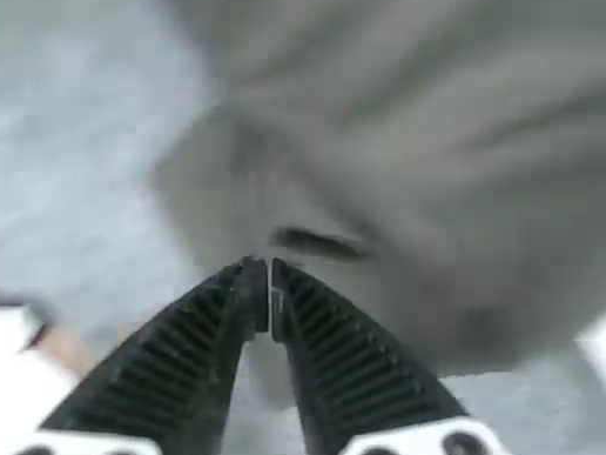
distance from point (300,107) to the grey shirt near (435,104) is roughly 0.04 metres
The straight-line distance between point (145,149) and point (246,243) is 0.05 metres.
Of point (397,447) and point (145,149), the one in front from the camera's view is point (397,447).
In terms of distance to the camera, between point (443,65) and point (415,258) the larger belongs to point (415,258).
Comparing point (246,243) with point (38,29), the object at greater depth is point (246,243).
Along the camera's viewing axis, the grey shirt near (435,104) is 0.17 metres out.
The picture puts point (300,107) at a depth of 0.17 metres.
